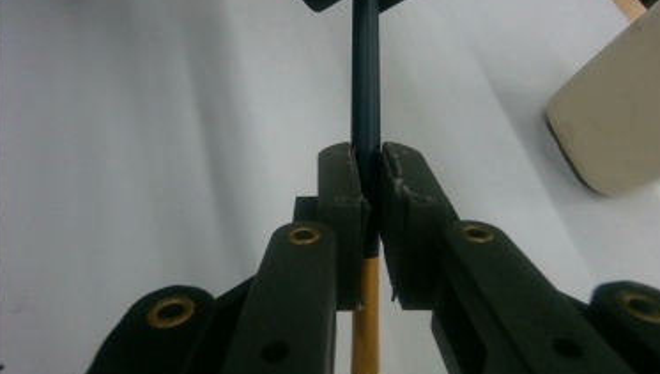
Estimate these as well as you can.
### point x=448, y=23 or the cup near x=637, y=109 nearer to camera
cup near x=637, y=109

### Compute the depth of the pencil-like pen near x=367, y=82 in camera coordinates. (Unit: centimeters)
11

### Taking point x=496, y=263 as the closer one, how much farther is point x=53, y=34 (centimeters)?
14

